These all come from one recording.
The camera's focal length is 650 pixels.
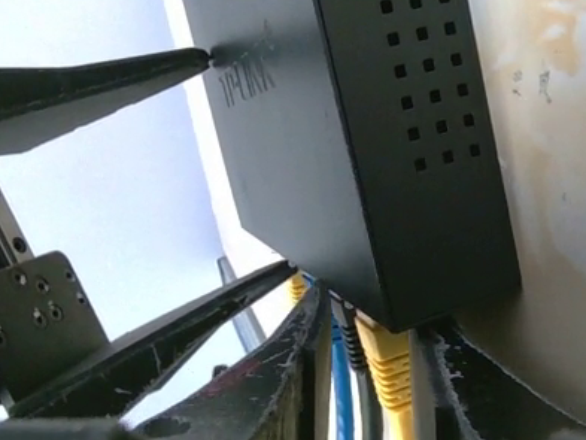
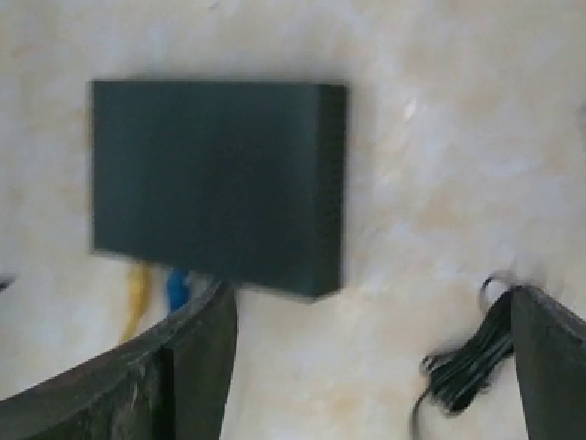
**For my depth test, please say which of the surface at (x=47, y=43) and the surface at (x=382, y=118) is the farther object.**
surface at (x=47, y=43)

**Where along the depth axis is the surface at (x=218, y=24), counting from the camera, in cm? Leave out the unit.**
34.8

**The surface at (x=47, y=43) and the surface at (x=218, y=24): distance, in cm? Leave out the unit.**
15.2

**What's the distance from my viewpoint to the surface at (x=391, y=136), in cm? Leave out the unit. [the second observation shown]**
28.9

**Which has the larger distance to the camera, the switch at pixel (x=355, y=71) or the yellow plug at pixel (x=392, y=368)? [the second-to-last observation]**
yellow plug

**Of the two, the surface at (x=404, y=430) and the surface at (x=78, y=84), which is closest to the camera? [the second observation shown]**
surface at (x=404, y=430)

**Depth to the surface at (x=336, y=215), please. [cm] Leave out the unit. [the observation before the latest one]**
11.7

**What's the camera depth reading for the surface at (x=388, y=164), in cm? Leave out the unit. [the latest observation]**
29.2

